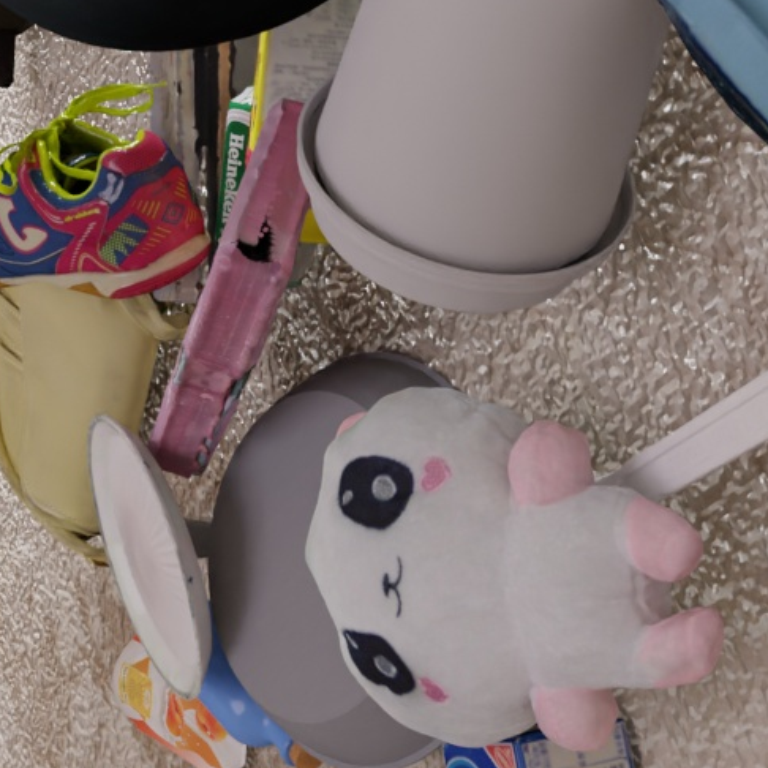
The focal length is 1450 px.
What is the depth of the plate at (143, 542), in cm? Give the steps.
Edges: (96, 419), (201, 685)
Real span ~ 15.1 cm
Span in pixels = sqrt((201 - 96)**2 + (685 - 419)**2) = 286 px
Distance from the camera = focal length * real span / span in pixels = 1450 * 15.1 / 286 = 76.6 cm
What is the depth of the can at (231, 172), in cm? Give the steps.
Edges: (252, 72), (310, 256)
Real span ~ 10.1 cm
Span in pixels = sqrt((310 - 252)**2 + (256 - 72)**2) = 193 px
Distance from the camera = focal length * real span / span in pixels = 1450 * 10.1 / 193 = 75.9 cm
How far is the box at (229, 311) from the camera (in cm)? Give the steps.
Edges: (303, 103), (171, 471)
Real span ~ 18.4 cm
Span in pixels = sqrt((303 - 171)**2 + (471 - 103)**2) = 391 px
Distance from the camera = focal length * real span / span in pixels = 1450 * 18.4 / 391 = 68.2 cm
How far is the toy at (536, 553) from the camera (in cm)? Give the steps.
Edges: (304, 556), (702, 556)
Real span ~ 14.9 cm
Span in pixels = 702 - 304 = 398 px
Distance from the camera = focal length * real span / span in pixels = 1450 * 14.9 / 398 = 54.3 cm
